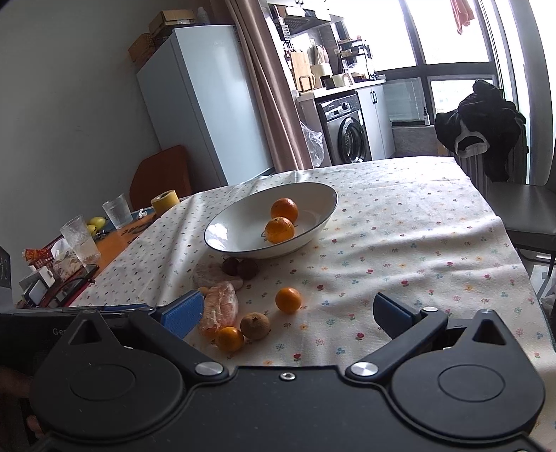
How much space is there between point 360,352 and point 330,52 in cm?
310.7

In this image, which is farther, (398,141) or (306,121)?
(398,141)

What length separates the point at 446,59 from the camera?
1814 millimetres

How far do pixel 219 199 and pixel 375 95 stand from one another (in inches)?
90.68

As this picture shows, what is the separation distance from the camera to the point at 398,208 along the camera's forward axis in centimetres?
36.0

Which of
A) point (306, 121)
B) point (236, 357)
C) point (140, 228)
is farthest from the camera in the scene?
point (306, 121)

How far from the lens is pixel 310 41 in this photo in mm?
2381

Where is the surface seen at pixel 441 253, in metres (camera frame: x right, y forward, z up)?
(0.180, 0.250, -0.030)

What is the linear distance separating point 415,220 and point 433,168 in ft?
0.691

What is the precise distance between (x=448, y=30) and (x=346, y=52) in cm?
117.2

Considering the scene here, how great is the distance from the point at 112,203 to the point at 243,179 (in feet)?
2.225

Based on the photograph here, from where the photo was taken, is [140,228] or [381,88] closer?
[140,228]

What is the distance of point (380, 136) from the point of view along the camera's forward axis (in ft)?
7.772

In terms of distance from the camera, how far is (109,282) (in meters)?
0.433

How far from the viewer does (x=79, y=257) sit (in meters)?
0.538

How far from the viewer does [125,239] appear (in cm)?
64.7

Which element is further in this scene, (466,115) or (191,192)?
(191,192)

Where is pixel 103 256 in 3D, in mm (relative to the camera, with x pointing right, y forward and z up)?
(-465, 590, -79)

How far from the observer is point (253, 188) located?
2.000ft

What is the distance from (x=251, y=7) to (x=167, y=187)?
3.650ft

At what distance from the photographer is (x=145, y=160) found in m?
1.378

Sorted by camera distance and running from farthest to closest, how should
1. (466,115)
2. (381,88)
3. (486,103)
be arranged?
1. (381,88)
2. (466,115)
3. (486,103)

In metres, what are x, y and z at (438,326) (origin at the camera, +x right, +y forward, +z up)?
(0.053, 0.070, -0.033)
